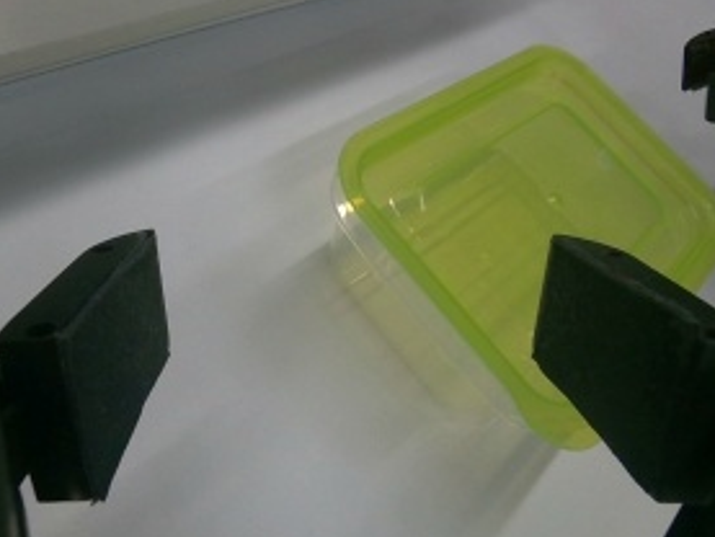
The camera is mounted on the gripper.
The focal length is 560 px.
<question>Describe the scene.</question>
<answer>A clear plastic container with a translucent yellow-green lid sits on a white surface. Two dark gripper fingers reach in from the left and right, with the right one overlapping the view of the container. Soft shadows fall across the surface.</answer>
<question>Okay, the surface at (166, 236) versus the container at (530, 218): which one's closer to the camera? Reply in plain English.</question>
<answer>the surface at (166, 236)</answer>
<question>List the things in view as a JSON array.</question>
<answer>["clear plastic container", "yellow-green lid", "black gripper fingers", "white surface"]</answer>
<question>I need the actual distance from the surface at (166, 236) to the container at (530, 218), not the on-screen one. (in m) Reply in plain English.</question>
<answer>Around 0.163 m.</answer>
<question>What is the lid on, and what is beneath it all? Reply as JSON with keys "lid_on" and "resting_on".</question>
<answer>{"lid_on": "clear plastic container", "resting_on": "white surface"}</answer>
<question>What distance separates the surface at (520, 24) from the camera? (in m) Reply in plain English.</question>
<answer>0.344 m.</answer>
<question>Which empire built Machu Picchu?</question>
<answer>The Inca Empire built Machu Picchu.</answer>
